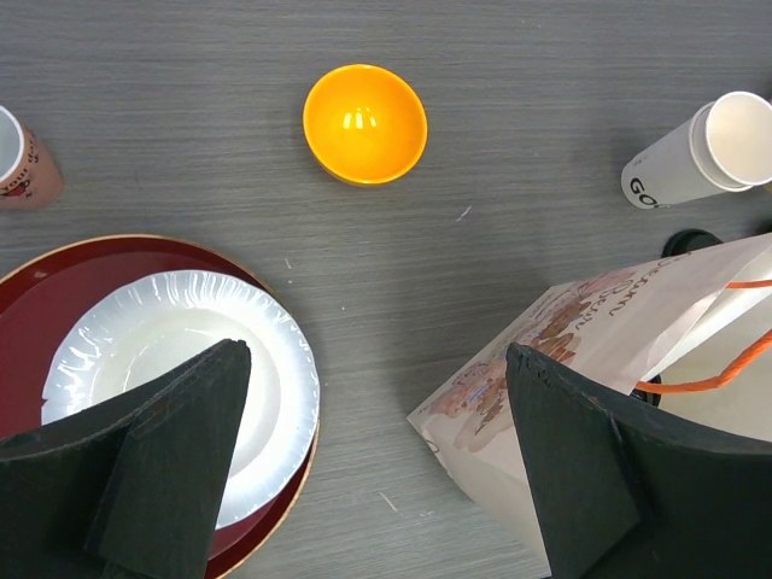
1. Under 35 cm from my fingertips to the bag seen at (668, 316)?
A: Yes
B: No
A
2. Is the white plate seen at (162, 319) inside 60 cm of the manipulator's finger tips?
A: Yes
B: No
A
